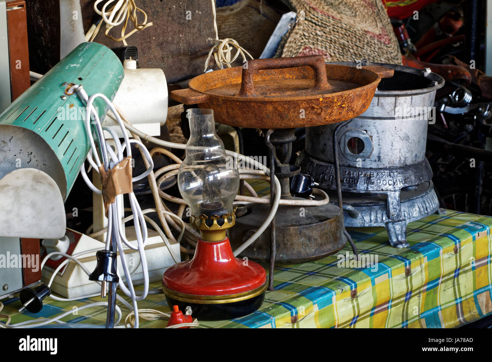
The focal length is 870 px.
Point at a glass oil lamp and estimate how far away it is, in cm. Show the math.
Location: (212, 220)
Edge pixels: (201, 110), (220, 318)
Apparent size = √((220 − 201)² + (318 − 110)²) = 209 px
Physical size ≈ 27.9 cm
Depth = focal length × physical size / apparent size = 870 × 27.9 / 209 = 116.1 cm
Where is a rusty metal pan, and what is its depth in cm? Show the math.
Location: (285, 93)
Edge pixels: (172, 97), (391, 75)
Apparent size = √((391 − 172)² + (97 − 75)²) = 220 px
Physical size ≈ 31.2 cm
Depth = focal length × physical size / apparent size = 870 × 31.2 / 220 = 123.4 cm
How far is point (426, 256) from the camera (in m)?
1.39
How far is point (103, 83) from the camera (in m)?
1.14
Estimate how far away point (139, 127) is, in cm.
126.6
